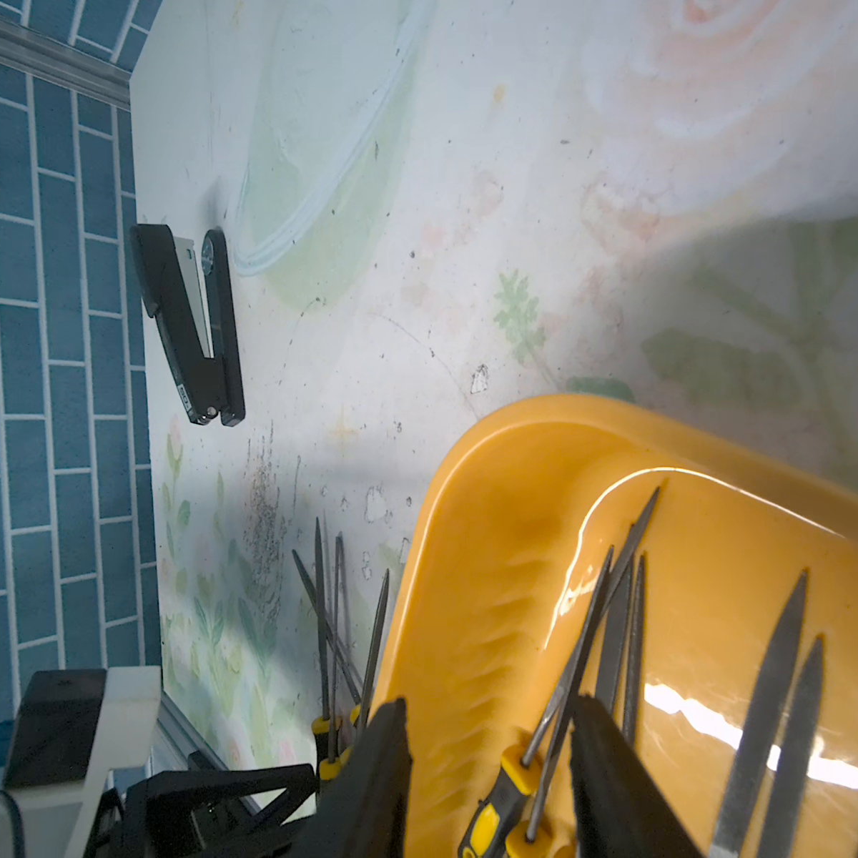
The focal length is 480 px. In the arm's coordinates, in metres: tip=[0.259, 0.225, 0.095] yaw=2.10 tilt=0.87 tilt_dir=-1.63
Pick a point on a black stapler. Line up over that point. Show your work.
Black stapler: at (162, 254)
Spot straight below the gripper: (659, 609)
Gap right in the image ≈ -0.368 m
Gap up in the image ≈ 0.176 m
Image right, in the arm's axes = (cos(yaw), sin(yaw)) = (cos(2.10), sin(2.10)) = (-0.505, 0.863)
Image up, in the arm's axes = (-sin(yaw), cos(yaw)) = (-0.863, -0.505)
Move = gap right * image right + gap up * image up = -0.368 * (-0.505, 0.863) + 0.176 * (-0.863, -0.505) = (0.034, -0.406) m
New position = tip + move = (0.259, 0.225) + (0.034, -0.406) = (0.293, -0.181) m
Length of the move = sqrt(0.034^2 + (-0.406)^2) = 0.407 m
Lined up before moving (within 0.02 m)? 0.407 >= 0.02, so no
